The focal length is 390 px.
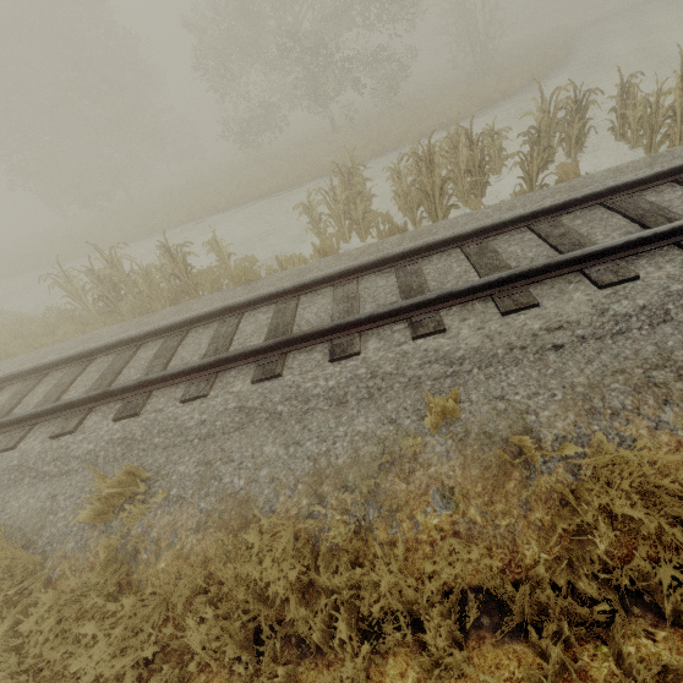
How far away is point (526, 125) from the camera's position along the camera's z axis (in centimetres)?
1372

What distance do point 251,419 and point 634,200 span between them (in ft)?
18.6

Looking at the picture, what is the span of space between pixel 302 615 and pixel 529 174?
27.0ft

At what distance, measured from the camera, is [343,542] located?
3197mm

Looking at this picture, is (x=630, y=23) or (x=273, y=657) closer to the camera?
(x=273, y=657)

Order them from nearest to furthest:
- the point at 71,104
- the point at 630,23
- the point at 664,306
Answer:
the point at 664,306
the point at 71,104
the point at 630,23

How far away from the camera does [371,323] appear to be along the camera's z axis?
479 cm

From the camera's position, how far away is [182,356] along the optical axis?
6023mm

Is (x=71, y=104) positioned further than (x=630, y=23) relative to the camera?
No

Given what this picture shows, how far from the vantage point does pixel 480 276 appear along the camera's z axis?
16.0 feet

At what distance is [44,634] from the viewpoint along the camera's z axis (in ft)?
10.4

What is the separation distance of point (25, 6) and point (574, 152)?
1247 inches

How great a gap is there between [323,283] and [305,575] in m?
4.13

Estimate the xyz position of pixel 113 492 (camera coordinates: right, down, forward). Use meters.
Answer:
(-2.28, 1.51, 3.99)

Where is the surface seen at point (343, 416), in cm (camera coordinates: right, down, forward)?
(2, 77, 401)

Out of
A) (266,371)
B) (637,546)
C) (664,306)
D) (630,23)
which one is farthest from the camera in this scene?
(630,23)

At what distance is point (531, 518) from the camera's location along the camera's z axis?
2948 millimetres

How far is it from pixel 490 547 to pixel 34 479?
5.33 m

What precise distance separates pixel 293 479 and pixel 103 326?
8.49m

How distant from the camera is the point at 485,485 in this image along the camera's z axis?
308 cm

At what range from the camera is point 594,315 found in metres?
3.78

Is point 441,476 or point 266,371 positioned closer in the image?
point 441,476

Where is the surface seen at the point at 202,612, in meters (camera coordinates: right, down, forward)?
(-1.10, 2.16, 3.17)
